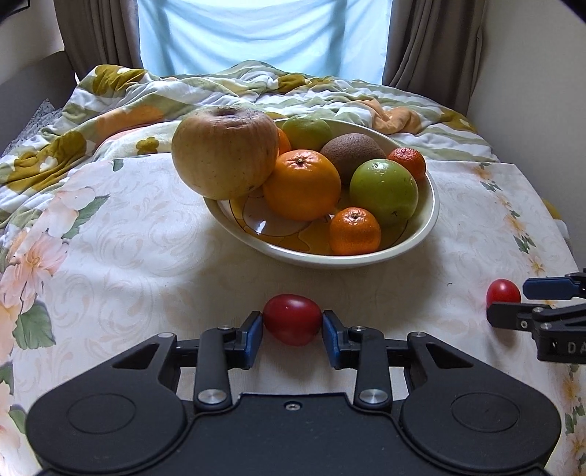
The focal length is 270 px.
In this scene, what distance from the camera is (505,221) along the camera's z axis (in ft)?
0.771

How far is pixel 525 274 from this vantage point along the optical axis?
193mm

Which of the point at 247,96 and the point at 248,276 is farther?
the point at 247,96

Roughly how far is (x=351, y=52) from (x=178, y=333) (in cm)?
146.1

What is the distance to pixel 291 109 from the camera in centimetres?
76.1

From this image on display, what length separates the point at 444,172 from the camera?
0.959 ft

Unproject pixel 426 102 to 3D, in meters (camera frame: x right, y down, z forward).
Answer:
(0.545, -0.629, 0.894)

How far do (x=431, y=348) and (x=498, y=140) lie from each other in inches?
45.80

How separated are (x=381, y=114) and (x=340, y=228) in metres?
0.712

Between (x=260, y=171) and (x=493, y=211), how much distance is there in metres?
0.259

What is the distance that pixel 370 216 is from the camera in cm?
17.3

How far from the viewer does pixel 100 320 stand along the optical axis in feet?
0.515

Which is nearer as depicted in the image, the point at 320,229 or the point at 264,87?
the point at 320,229

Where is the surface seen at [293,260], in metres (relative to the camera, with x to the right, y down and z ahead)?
(0.000, 0.003, 0.157)

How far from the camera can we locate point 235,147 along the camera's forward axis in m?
0.142

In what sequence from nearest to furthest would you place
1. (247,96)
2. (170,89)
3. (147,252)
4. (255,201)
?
(147,252)
(255,201)
(170,89)
(247,96)

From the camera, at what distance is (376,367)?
75mm
